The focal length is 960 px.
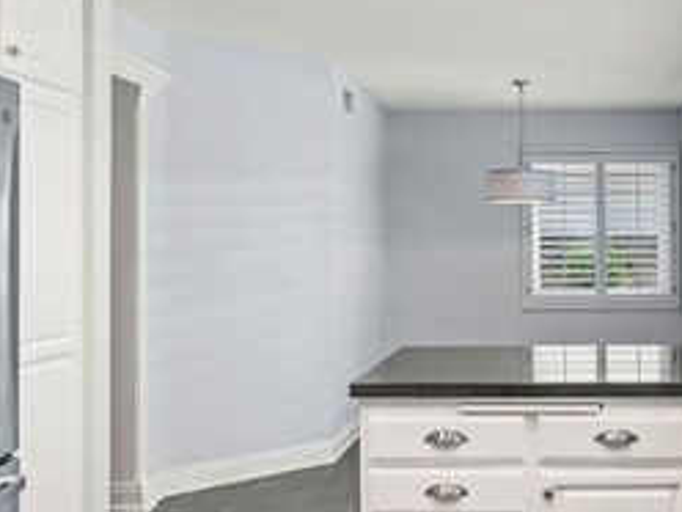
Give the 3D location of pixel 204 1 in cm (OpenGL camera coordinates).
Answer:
(-62, 123, -490)

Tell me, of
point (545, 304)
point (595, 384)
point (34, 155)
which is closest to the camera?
point (595, 384)

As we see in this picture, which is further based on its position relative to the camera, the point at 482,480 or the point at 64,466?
the point at 64,466

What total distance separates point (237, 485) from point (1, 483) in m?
2.79

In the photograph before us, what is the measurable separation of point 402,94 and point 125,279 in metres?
3.03

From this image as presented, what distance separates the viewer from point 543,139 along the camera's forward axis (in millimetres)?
8182

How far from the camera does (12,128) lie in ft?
9.80

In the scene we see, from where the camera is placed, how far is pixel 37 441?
3.41m

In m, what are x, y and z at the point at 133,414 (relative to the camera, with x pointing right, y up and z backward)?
(-1.03, -0.82, -5.28)

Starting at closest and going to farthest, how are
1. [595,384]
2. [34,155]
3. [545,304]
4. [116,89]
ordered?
[595,384]
[34,155]
[116,89]
[545,304]

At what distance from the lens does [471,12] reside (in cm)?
487

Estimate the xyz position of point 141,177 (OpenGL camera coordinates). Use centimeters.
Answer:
(-99, 40, -528)

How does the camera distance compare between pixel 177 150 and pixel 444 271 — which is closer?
pixel 177 150

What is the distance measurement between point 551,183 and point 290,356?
87.2 inches

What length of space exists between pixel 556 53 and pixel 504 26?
794mm

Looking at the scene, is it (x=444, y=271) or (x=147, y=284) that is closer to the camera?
(x=147, y=284)

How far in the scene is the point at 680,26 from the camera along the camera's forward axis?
490 centimetres

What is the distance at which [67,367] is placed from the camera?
3.61 m

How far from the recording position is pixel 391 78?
6.82 metres

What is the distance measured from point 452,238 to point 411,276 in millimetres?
489

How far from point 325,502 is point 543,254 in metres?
3.79

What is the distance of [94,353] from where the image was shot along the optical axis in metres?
3.81

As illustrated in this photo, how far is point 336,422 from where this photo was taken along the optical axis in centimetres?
642
